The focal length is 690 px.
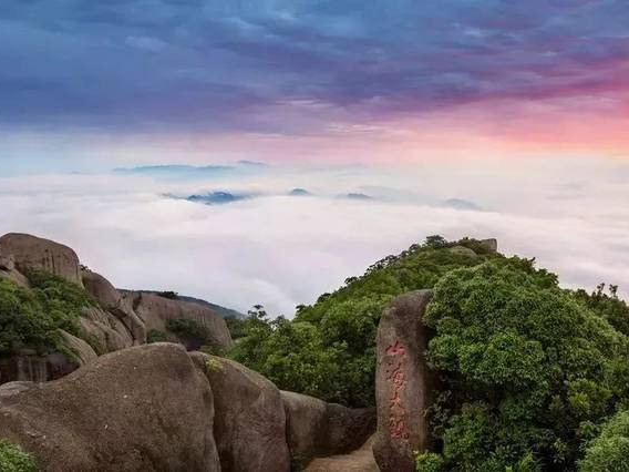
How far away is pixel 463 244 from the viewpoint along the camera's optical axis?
35599 millimetres

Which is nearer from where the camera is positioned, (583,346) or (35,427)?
(35,427)

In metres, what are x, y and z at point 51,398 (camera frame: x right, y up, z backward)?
(-4.00, -2.47, -10.54)

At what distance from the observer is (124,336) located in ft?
117

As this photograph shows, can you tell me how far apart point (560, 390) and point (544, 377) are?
407mm

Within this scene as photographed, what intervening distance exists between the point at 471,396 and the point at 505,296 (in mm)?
1943

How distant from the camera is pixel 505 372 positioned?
37.4 ft

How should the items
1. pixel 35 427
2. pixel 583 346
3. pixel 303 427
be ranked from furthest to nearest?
1. pixel 303 427
2. pixel 583 346
3. pixel 35 427

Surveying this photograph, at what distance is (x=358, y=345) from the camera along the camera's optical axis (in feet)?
59.2

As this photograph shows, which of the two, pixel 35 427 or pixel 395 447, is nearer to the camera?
pixel 35 427

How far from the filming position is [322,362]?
55.4 ft

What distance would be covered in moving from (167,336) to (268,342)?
30195mm

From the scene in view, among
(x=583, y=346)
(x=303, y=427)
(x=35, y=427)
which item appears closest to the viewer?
(x=35, y=427)

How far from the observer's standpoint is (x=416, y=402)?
1265 cm

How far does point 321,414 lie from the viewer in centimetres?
1545

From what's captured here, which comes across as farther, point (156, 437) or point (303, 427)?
point (303, 427)

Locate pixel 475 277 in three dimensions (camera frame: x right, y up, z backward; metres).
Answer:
(3.02, -0.78, -13.02)

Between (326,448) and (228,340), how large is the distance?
3858 cm

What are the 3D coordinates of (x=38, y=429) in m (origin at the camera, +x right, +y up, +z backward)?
(-4.01, -2.81, -10.06)

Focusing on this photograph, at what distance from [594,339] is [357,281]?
594 inches

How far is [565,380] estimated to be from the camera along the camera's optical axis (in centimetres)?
1151

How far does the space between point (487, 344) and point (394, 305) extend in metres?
1.96

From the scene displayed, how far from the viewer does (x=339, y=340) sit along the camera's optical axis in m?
18.1
